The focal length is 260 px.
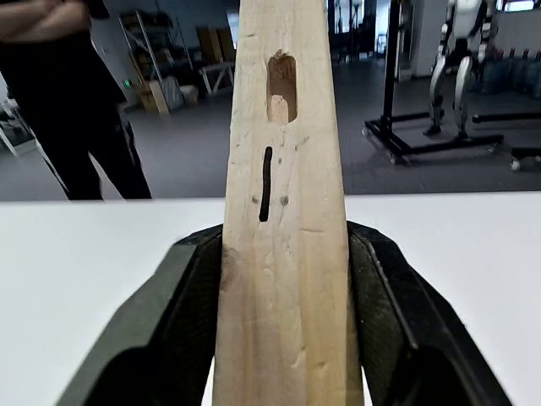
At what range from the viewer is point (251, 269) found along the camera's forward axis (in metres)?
0.081

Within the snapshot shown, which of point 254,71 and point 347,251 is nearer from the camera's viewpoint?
point 347,251

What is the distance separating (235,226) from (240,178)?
0.018 m

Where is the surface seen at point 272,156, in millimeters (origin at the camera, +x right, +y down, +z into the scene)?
(-3, -22, 93)

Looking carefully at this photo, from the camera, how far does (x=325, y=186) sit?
0.087m

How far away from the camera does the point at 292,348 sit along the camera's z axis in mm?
73

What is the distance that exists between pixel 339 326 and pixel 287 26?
0.121 m

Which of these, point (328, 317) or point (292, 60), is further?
point (292, 60)

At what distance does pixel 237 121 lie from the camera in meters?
0.101

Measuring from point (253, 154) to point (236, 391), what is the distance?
0.249 ft

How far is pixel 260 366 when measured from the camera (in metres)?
0.073

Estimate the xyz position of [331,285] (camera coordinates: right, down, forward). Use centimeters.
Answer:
(1.5, 2.1, 7.7)

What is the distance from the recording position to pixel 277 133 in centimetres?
9.6

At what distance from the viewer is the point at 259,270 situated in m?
0.080

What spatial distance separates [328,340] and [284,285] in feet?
0.063

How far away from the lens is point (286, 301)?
0.076 metres

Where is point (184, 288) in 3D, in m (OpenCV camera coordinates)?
(-0.023, 0.018, 0.062)

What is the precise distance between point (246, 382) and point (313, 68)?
0.112m

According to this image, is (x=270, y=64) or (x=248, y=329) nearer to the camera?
(x=248, y=329)

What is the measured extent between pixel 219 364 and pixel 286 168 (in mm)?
65

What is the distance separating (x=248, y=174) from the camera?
9.3cm
